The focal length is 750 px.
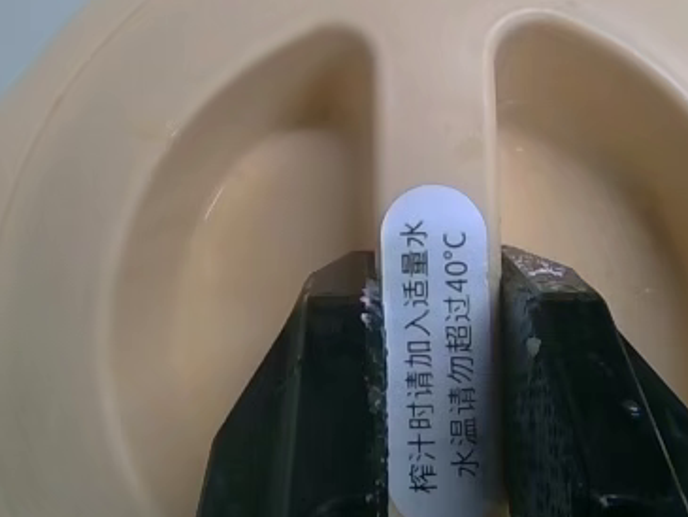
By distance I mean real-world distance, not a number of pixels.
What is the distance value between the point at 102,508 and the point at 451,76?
7.1 cm

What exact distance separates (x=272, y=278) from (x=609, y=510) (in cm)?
6.3

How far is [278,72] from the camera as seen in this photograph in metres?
0.105

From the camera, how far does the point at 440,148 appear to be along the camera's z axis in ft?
0.312

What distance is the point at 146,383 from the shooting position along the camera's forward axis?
10.2 cm

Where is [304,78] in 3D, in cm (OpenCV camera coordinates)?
(-0.6, -2.6, 10.7)

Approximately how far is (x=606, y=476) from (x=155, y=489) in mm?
58

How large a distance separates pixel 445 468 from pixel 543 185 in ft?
0.154

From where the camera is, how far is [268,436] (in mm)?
69

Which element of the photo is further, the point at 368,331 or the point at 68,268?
the point at 68,268

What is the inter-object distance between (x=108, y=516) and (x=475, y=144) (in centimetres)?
6.6

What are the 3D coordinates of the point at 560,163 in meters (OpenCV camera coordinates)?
(0.033, -0.015, 0.113)

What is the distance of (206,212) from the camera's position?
0.366 ft

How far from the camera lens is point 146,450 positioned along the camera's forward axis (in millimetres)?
98

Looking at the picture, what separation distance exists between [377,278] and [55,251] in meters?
0.044

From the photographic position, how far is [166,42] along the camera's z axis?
0.340ft

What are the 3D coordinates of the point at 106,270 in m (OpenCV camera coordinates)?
(-0.032, 0.001, 0.100)

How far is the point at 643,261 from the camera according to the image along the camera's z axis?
0.360 ft

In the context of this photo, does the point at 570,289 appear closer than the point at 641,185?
Yes

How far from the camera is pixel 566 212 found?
112 mm

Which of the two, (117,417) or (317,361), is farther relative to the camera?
(117,417)
